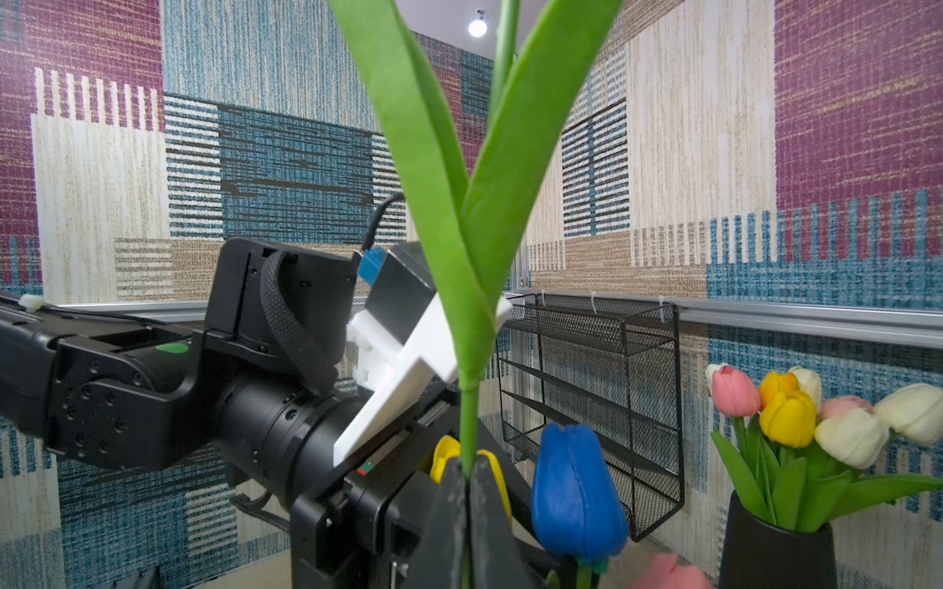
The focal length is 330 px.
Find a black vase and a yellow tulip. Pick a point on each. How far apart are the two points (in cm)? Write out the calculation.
Black vase: pixel (771, 557), depth ≈ 29.5 cm
Yellow tulip: pixel (787, 418), depth ≈ 28.0 cm
Offset in the image plane ≈ 12.1 cm
Depth offset = 29.5 − 28.0 = 1.5 cm
Distance = √(offset in the image plane² + depth offset²) = √(12.1² + 1.5²) = 12.2 cm
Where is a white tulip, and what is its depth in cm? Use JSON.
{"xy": [852, 434], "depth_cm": 25.7}
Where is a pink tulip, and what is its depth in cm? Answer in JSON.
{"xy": [734, 391], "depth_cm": 31.5}
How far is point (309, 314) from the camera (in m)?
0.173
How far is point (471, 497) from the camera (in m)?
0.078
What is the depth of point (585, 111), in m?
0.657
